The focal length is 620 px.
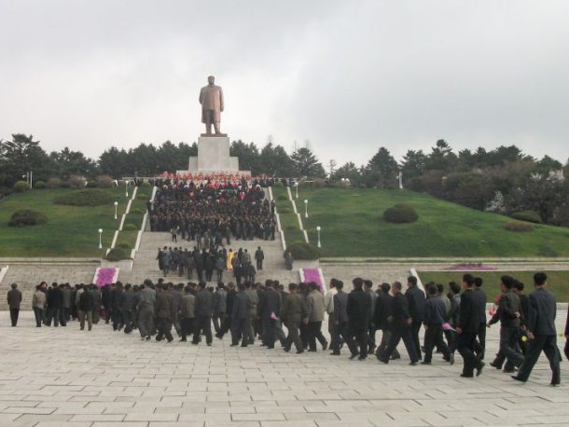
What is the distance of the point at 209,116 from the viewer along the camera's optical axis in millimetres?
52439

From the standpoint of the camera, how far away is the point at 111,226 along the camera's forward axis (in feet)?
138

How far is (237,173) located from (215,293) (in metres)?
37.6

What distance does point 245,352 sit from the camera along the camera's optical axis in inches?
543

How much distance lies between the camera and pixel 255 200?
136ft

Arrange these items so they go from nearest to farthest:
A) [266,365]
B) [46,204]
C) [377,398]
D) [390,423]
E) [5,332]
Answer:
[390,423] → [377,398] → [266,365] → [5,332] → [46,204]

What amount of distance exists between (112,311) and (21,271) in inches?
550

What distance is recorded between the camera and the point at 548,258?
122 feet

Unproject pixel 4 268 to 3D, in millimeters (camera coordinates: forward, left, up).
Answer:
(30302, 13947, -2720)

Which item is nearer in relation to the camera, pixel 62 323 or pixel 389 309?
pixel 389 309

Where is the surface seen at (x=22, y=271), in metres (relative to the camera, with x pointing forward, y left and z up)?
(30.45, 13.06, -2.91)

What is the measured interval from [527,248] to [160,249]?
22.3 metres

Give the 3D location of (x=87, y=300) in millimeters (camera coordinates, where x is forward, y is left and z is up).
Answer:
(18760, 6030, -2665)

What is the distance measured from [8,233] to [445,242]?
28426 mm

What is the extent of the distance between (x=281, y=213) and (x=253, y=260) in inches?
504

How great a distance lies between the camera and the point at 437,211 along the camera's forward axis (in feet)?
164

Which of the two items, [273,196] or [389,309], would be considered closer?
[389,309]

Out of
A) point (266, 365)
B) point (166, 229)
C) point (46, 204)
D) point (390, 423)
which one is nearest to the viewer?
point (390, 423)

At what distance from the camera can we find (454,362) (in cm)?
1255

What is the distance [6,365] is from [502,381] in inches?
329

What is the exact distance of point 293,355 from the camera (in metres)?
13.5

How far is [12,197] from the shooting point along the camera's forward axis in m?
56.2

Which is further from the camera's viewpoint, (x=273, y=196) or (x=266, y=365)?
(x=273, y=196)
